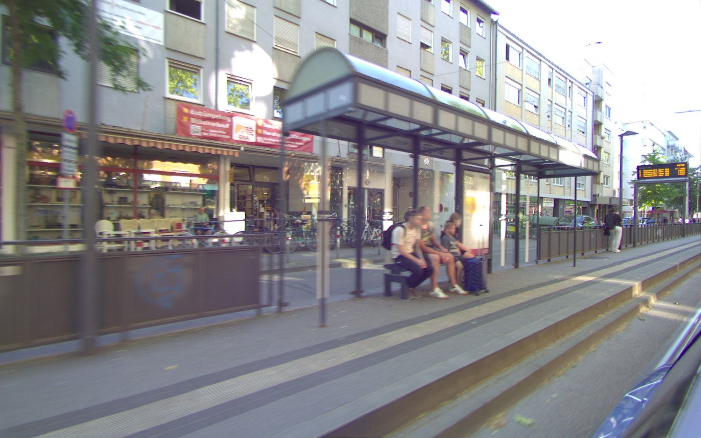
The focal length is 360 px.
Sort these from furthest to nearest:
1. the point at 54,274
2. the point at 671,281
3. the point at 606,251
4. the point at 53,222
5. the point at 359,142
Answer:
the point at 606,251, the point at 53,222, the point at 671,281, the point at 359,142, the point at 54,274

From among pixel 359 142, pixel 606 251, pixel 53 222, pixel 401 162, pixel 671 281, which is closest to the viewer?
pixel 359 142

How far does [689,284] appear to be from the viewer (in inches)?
314

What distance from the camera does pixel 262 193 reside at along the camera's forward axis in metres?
19.2

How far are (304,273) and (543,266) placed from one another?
5635 mm

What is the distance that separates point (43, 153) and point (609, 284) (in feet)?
58.9

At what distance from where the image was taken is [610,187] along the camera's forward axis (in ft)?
144

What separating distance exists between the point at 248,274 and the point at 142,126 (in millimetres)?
5529

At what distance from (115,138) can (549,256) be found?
40.4 feet

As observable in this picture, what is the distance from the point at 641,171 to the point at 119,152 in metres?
21.3

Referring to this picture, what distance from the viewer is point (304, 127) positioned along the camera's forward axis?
471 centimetres

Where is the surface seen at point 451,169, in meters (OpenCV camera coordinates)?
(6.59, -2.70, 22.60)

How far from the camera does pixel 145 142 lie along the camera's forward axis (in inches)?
408

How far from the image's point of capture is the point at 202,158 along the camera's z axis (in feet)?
49.1

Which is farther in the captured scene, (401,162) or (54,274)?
(401,162)

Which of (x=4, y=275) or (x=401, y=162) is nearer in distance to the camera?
(x=4, y=275)

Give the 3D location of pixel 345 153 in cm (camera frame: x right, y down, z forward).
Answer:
(-1, -277, 1707)

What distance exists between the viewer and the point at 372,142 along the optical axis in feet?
17.9

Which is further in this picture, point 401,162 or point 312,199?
point 401,162

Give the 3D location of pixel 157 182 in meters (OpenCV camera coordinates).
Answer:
(-14.51, -2.39, 27.85)

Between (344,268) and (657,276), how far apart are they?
269 inches

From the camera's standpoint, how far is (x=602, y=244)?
43.0 ft

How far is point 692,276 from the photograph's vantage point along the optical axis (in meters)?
9.04
